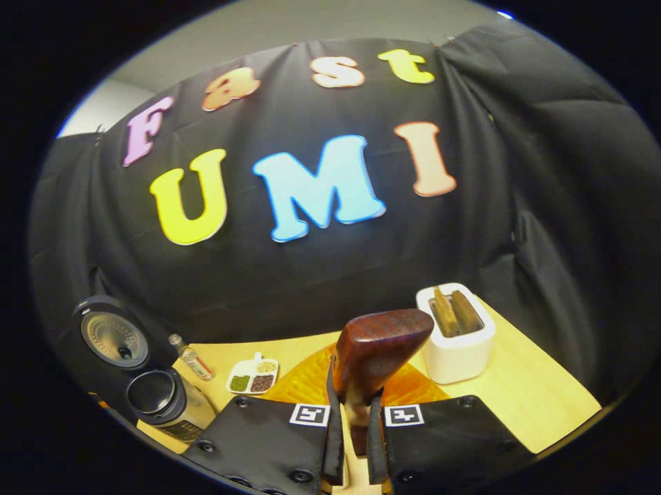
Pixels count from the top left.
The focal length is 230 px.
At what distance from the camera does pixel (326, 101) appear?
62.6 cm.
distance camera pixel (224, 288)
71.9 cm.
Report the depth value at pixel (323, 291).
74.5 cm.
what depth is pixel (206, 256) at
69.2 cm.
